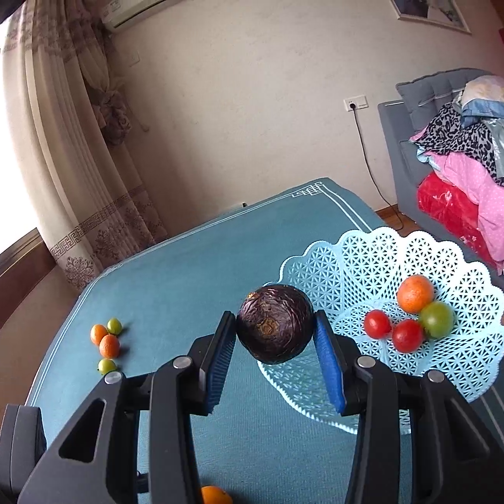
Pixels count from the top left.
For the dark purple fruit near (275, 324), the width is four centimetres.
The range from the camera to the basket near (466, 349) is thirteen centimetres.
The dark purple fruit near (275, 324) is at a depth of eleven centimetres.
